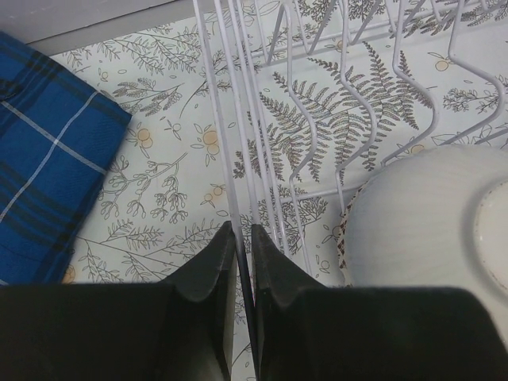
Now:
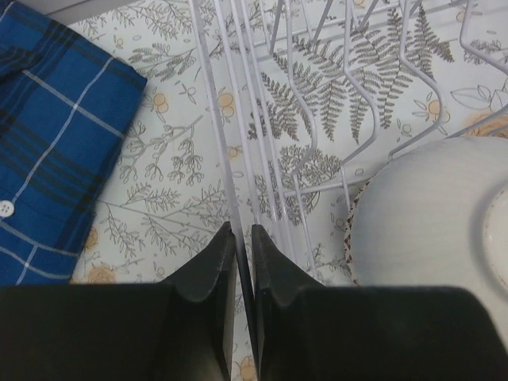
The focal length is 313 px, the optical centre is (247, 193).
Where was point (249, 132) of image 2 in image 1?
[235, 170]
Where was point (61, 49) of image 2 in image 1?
[43, 81]
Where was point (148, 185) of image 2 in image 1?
[129, 222]
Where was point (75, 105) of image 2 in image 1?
[55, 140]
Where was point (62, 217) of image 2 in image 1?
[37, 256]
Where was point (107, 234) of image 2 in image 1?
[85, 272]
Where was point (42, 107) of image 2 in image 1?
[20, 141]
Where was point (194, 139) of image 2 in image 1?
[179, 176]
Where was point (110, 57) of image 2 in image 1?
[94, 91]
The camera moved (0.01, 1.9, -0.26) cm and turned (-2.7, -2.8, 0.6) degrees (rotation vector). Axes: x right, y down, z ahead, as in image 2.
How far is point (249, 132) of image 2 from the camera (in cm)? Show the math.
In image 1: (235, 170)
Lens distortion: small
With the camera's turn undone = (235, 170) rotated by (2.7, 2.8, -0.6) degrees = (250, 155)
Disparity in y = 155 - 132 = 23 px
Pixels from centre = 155 - 193 = -38 px
Depth = (focal length * move down - pixels from centre * move ahead) / disparity = (313 * 1.9 - (-38) * (-0.26)) / 23 = (594.7 - 9.88) / 23 = 584.82 / 23 = 25.4 cm
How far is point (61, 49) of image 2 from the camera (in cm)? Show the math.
In image 1: (43, 81)
Lens distortion: small
With the camera's turn undone = (43, 81) rotated by (2.7, 2.8, -0.6) degrees = (60, 70)
Disparity in y = 70 - 49 = 21 px
Pixels from centre = 70 - 193 = -123 px
Depth = (focal length * move down - pixels from centre * move ahead) / disparity = (313 * 1.9 - (-123) * (-0.26)) / 21 = (594.7 - 31.98) / 21 = 562.72 / 21 = 26.8 cm
